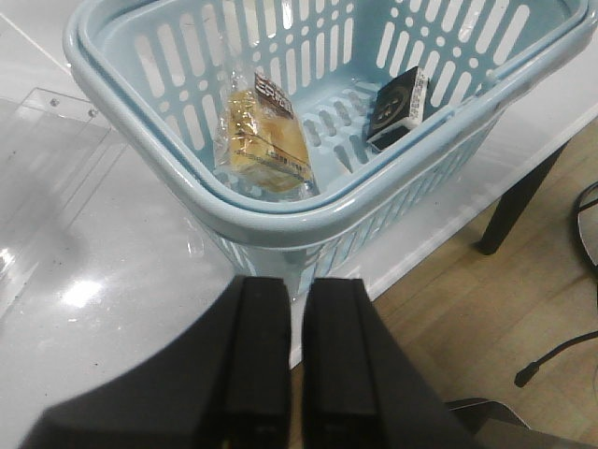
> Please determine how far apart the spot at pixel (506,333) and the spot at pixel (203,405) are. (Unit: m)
about 1.300 metres
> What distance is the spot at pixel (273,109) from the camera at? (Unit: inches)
about 15.2 inches
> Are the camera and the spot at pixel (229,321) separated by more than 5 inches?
no
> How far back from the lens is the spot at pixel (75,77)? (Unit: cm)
about 27.2 centimetres
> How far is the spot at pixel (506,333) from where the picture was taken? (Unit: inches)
about 47.3 inches
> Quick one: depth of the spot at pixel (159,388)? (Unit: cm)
about 7.0 centimetres
